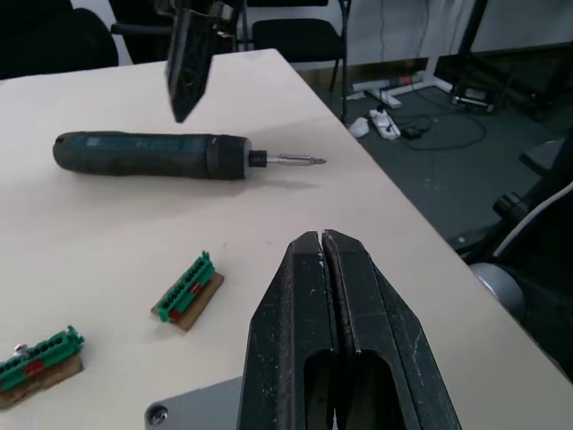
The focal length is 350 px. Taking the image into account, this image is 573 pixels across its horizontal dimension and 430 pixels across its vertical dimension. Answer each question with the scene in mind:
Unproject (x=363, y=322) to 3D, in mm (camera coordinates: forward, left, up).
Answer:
(62, -13, -19)

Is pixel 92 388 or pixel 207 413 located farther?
pixel 92 388

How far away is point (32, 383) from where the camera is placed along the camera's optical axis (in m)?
0.188

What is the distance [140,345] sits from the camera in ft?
0.681

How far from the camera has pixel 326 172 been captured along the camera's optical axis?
0.329 metres

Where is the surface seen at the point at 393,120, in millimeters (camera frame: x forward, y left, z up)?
(1605, -485, 426)

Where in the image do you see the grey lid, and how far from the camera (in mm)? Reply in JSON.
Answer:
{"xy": [183, 405], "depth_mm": 136}

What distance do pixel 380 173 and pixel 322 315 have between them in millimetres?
285

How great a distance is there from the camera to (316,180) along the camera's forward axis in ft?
1.051

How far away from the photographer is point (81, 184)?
312mm

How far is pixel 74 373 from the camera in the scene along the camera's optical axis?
0.194 metres

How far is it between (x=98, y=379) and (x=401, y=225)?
0.230m

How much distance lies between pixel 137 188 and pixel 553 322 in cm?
39.4

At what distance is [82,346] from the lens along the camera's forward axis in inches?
8.14

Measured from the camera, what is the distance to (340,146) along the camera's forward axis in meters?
0.361

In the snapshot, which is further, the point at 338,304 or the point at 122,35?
the point at 122,35

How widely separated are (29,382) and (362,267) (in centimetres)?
20.8

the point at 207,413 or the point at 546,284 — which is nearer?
the point at 207,413
